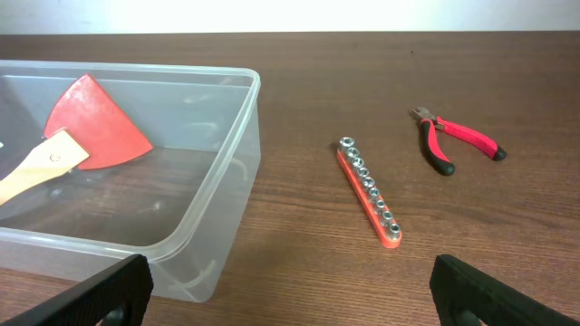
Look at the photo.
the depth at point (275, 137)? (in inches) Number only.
13.9
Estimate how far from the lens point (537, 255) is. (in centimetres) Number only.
23.0
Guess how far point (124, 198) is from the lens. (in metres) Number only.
0.299
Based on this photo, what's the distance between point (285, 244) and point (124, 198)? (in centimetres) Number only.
17.5
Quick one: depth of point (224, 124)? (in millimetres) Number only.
310
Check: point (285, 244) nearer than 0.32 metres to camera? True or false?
True
